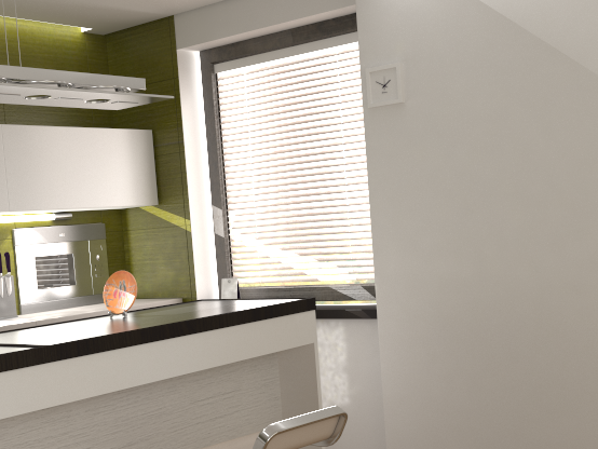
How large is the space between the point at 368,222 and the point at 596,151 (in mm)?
1316

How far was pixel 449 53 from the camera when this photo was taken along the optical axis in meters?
4.31

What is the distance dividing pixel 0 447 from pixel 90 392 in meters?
0.34

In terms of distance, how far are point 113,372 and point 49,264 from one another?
2210 millimetres

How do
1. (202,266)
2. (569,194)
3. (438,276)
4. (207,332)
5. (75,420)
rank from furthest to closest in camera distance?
(202,266), (438,276), (569,194), (207,332), (75,420)

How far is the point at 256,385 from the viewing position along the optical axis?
4125mm

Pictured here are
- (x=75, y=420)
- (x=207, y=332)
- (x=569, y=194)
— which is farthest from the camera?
(x=569, y=194)

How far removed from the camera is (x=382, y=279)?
4558mm

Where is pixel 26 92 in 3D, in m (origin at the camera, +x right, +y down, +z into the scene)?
(-0.94, -0.46, 3.30)

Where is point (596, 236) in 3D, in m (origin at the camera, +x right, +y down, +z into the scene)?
(1.19, 0.05, 3.97)

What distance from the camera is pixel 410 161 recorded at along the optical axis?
4.45 m

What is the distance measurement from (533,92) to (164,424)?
6.68 feet

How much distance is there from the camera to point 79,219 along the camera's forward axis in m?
5.46

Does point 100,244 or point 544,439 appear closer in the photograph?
point 544,439

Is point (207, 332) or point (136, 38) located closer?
point (207, 332)

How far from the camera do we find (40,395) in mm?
2929

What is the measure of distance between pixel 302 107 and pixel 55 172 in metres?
1.35

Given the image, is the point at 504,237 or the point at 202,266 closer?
the point at 504,237

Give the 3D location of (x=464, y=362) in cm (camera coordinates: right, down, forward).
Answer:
(74, 62, 432)

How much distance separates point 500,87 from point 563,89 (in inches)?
10.7

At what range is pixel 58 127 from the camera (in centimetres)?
496

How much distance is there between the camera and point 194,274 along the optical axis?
5.41 metres

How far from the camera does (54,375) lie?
298 centimetres
